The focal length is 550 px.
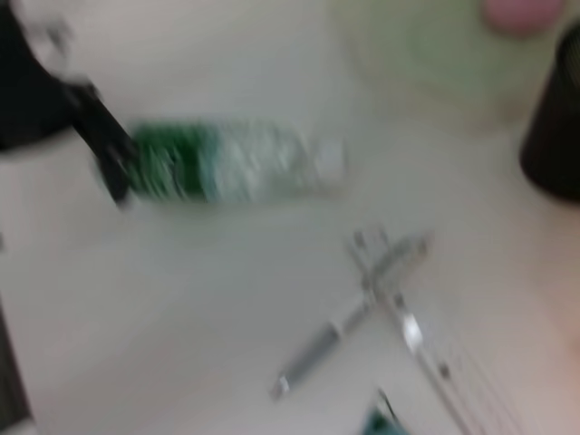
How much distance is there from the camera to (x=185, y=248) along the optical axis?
406 millimetres

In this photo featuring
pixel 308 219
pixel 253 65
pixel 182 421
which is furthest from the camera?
pixel 253 65

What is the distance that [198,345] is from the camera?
363mm

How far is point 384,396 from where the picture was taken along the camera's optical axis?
329 millimetres

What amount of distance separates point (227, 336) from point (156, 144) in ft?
0.472

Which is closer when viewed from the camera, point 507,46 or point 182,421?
point 182,421

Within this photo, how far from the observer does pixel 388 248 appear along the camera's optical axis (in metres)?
0.380

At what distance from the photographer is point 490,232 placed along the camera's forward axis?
0.375m

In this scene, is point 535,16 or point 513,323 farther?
point 535,16

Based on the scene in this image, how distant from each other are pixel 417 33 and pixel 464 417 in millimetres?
315

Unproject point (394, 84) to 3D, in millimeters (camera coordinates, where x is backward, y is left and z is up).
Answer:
(-462, -83, 113)

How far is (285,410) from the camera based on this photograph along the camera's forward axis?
0.333 m

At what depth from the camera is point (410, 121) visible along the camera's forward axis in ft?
1.440

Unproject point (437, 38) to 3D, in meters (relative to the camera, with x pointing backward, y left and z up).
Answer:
(-0.469, -0.120, 0.153)

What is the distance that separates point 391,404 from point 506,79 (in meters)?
0.270

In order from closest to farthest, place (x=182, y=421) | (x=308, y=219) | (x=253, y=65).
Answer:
(x=182, y=421) < (x=308, y=219) < (x=253, y=65)

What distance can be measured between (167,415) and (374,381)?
0.130 meters

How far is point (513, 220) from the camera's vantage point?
0.377 metres

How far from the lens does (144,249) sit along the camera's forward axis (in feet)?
1.348

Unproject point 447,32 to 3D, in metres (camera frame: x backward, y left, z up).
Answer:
(-0.471, -0.129, 0.159)

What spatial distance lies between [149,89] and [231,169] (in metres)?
0.180

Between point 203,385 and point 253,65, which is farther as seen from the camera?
point 253,65
